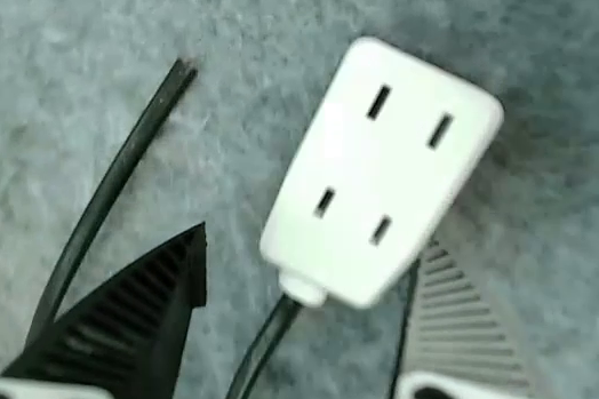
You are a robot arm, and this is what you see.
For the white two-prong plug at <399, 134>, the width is 0.030 meters.
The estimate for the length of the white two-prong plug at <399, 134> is 0.056 meters.
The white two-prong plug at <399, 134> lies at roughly 0.097 meters from the camera.
